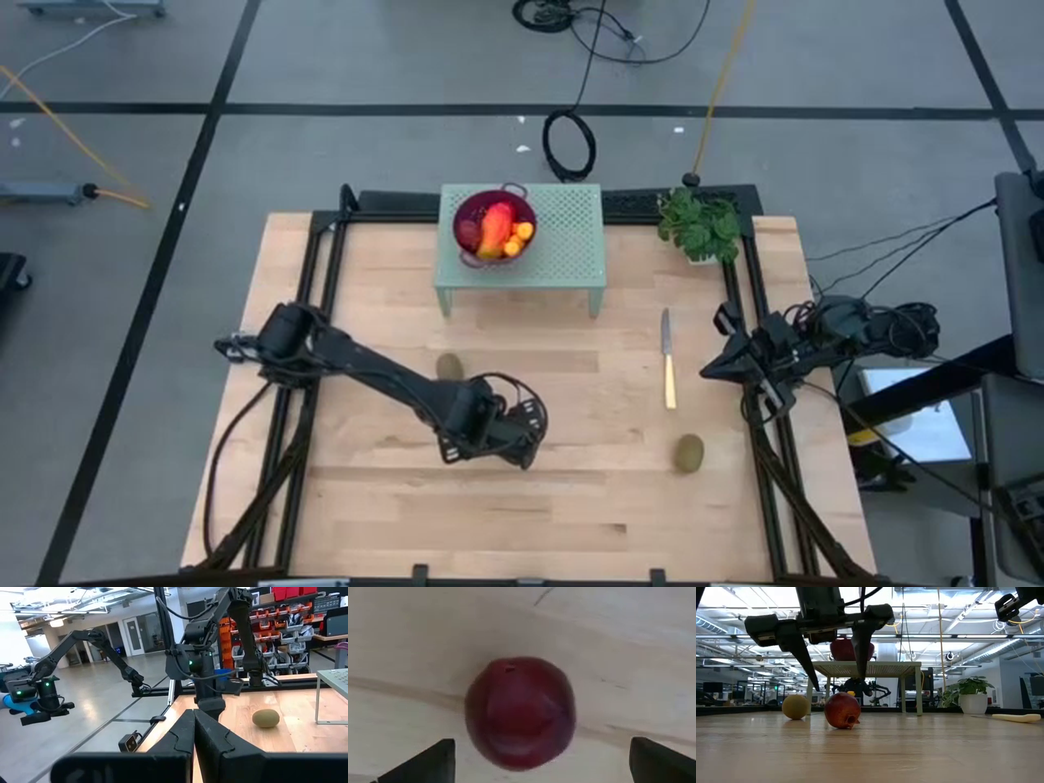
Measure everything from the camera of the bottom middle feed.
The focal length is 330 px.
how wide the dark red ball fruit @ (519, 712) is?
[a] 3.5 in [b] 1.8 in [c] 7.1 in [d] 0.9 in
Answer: b
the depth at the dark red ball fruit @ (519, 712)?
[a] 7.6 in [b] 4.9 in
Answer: b
